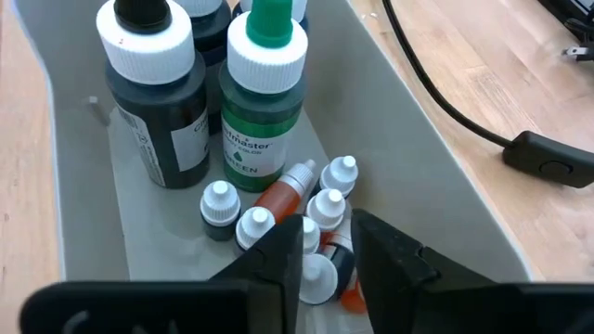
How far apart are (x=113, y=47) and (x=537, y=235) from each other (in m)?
0.26

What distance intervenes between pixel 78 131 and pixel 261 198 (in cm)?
8.9

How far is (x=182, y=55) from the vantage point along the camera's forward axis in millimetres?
101

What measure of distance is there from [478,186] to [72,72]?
0.25m

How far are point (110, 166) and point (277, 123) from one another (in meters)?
0.10

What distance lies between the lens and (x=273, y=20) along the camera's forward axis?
9.3cm

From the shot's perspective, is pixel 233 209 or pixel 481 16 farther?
pixel 481 16

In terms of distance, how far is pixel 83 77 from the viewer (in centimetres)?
14.3

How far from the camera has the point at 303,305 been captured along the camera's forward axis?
153 millimetres

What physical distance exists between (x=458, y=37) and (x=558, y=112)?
0.12m

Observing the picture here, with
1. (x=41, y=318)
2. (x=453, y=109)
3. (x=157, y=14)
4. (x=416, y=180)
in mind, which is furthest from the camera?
(x=453, y=109)

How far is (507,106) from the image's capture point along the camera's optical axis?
0.27m

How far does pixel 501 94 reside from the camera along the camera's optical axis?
0.27 m

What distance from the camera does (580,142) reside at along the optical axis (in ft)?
0.86

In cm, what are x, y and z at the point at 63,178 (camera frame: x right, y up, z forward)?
(-8.8, -0.4, 11.1)

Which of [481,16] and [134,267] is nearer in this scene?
[134,267]

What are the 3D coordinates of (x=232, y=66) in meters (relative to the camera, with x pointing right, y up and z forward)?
(-0.023, 0.035, 0.103)

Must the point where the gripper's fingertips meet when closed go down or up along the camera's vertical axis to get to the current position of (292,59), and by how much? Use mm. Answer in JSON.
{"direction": "up", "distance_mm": 55}

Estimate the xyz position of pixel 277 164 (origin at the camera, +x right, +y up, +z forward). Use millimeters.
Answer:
(-11, 2, 153)

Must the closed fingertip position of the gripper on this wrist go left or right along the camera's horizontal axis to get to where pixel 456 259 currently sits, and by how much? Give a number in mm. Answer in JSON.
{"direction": "right", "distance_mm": 52}

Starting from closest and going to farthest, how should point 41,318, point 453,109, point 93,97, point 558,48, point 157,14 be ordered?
1. point 41,318
2. point 157,14
3. point 93,97
4. point 453,109
5. point 558,48

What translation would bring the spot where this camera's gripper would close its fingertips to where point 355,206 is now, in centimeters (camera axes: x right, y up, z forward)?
(2.2, -0.4, 6.9)

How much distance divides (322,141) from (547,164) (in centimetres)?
16.3

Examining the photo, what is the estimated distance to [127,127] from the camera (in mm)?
179

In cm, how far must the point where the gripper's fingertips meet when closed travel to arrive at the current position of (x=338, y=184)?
3.9

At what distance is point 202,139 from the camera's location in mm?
143
